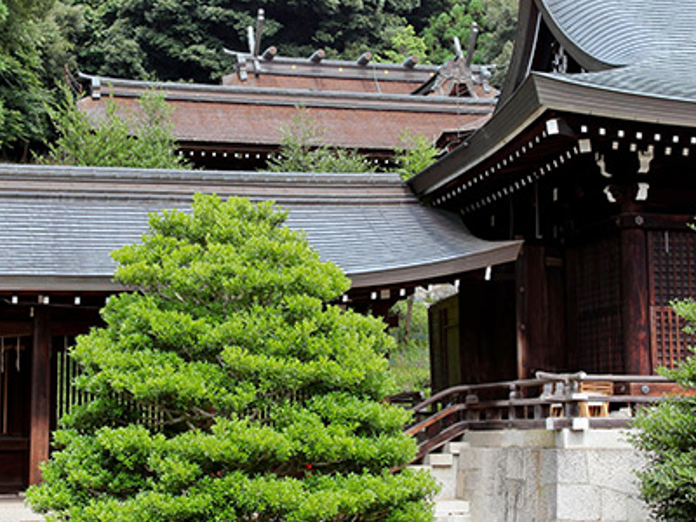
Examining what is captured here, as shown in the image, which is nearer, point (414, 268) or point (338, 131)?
point (414, 268)

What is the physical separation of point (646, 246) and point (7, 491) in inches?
278

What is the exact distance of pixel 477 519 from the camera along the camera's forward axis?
11.2m

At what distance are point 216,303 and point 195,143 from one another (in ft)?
47.8

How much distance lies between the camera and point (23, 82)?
2654cm

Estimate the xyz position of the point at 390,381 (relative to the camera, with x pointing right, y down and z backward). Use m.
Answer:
(0.33, 0.95, -9.02)

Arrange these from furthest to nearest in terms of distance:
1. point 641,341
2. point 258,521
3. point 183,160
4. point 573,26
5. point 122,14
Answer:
point 122,14
point 183,160
point 573,26
point 641,341
point 258,521

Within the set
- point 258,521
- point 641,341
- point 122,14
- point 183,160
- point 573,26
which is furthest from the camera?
point 122,14

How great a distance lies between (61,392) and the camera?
464 inches

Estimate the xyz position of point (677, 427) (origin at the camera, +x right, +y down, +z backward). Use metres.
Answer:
(2.41, 1.21, -8.47)

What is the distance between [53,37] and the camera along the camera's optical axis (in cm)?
3188

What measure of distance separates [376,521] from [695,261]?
185 inches

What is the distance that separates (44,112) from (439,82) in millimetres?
11724

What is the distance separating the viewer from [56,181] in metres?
13.3

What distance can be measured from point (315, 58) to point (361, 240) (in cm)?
2053

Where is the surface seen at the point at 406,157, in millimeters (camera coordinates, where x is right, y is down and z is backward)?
(1137, -2029, -22235)

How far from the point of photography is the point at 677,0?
14402mm

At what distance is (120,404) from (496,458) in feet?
12.5

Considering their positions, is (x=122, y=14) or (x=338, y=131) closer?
(x=338, y=131)

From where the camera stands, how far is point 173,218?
30.6 ft

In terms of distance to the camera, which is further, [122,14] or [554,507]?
[122,14]

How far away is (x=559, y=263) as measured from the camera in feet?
41.5

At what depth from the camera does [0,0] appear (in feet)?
72.0
